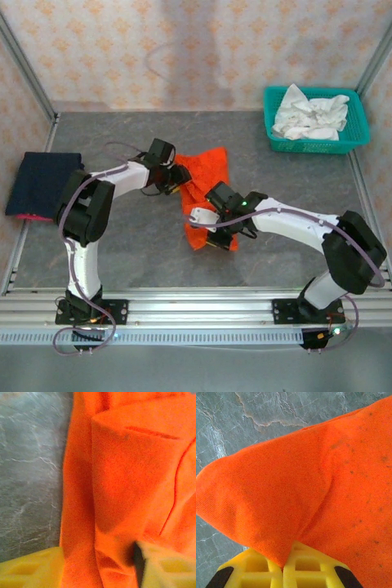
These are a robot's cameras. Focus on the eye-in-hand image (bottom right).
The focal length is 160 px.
**Is pixel column 360, row 444 out past 20cm from the camera? Yes or no?**
no

**What distance is there between pixel column 359, row 508 and pixel column 265, row 428?**
10.6cm

**Who is nearer to the camera, pixel column 305, row 560 or pixel column 374, row 412?**
pixel column 305, row 560

**Find the real distance, not the image one, between pixel column 360, row 444 and pixel column 374, row 412.**
2.6cm

**What is the Euclidean distance between pixel column 267, row 437 and pixel column 378, row 513?**
11.4cm

